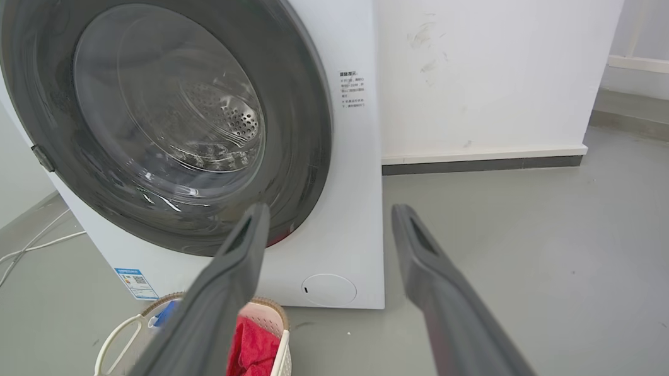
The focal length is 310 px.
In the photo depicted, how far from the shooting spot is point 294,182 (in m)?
0.441

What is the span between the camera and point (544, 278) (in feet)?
2.343

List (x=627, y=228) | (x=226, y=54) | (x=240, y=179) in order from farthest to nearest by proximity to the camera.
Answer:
1. (x=627, y=228)
2. (x=240, y=179)
3. (x=226, y=54)

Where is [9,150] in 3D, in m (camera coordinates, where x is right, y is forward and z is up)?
(-1.174, 1.043, 0.136)

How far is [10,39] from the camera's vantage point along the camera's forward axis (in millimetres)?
374

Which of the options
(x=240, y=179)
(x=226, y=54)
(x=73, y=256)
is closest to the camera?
(x=226, y=54)

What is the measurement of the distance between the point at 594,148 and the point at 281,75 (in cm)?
127.0

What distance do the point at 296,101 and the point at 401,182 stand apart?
0.788 metres

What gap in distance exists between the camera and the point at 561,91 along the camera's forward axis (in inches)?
37.21

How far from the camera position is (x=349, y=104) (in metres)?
0.411

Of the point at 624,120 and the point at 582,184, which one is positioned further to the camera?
the point at 624,120

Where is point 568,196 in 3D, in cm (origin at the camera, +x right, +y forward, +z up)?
(69.9, 93.8, -2.6)

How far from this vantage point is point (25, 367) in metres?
0.645

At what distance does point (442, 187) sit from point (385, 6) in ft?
1.889

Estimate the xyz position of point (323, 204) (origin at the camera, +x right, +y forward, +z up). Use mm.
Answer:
(-20, 509, -26)

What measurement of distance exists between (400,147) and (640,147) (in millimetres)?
865

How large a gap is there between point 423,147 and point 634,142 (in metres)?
0.800

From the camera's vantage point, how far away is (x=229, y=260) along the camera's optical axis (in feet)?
0.279

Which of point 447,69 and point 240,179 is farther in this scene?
point 447,69

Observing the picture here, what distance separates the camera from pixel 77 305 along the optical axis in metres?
0.793

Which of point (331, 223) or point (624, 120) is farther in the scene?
point (624, 120)

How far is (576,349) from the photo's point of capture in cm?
57.4

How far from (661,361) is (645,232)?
0.380 meters
